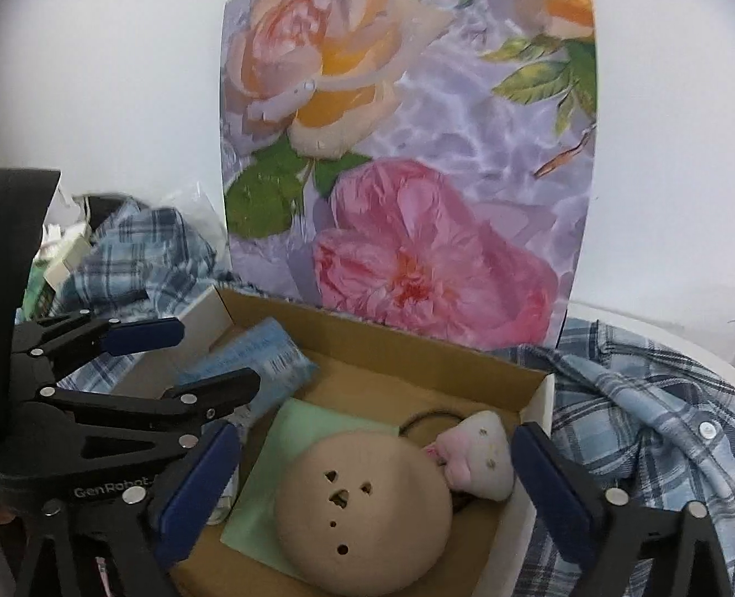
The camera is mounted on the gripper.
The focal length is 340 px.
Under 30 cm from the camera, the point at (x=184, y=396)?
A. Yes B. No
A. Yes
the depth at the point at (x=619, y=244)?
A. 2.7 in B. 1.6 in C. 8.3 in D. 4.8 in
C. 8.3 in
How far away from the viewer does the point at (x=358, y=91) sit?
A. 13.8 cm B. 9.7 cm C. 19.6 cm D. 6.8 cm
C. 19.6 cm
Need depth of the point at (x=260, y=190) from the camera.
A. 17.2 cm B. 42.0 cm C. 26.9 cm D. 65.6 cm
C. 26.9 cm
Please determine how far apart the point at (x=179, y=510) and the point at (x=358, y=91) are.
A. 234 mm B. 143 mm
A. 234 mm
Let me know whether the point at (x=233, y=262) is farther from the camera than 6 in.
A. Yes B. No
A. Yes
